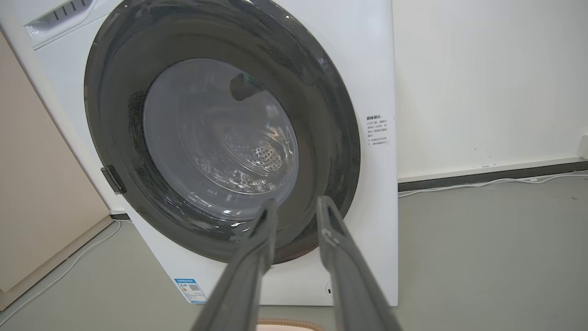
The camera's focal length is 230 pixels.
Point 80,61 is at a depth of 340 millimeters.
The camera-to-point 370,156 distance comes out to 325 millimeters.
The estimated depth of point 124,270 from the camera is 803 millimeters.
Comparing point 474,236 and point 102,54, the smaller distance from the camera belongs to point 102,54.
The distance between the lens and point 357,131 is 271 millimeters.
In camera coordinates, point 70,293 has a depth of 746 millimeters.
